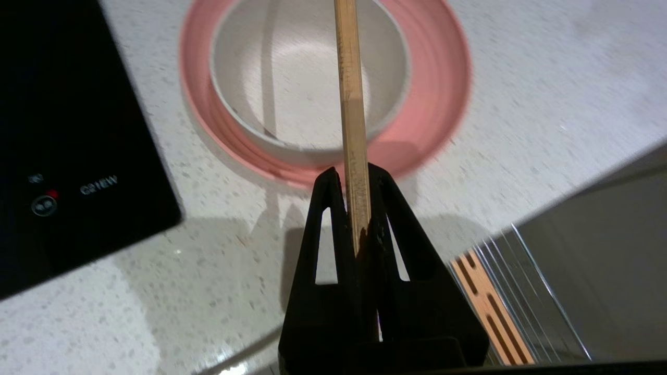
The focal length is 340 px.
[request] How far away from the viewer does the speckled white counter at (521, 104) sit? Reply in plain English.
[reply] The camera sees the speckled white counter at (521, 104) at a depth of 0.245 m.
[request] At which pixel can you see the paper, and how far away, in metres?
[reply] This photo doesn't show any paper.
[request] What's the depth of the point at (206, 166) in this frame? Reply in plain English.
[reply] The depth of the point at (206, 166) is 0.227 m.
[request] Distance of the cream-white bowl from the lens? Reply in plain English.
[reply] Relative to the camera, the cream-white bowl sits at a depth of 0.246 m.
[request] Give a pixel on a black cooktop, and its distance along the optical axis in metres.
[reply] (68, 129), 0.225 m
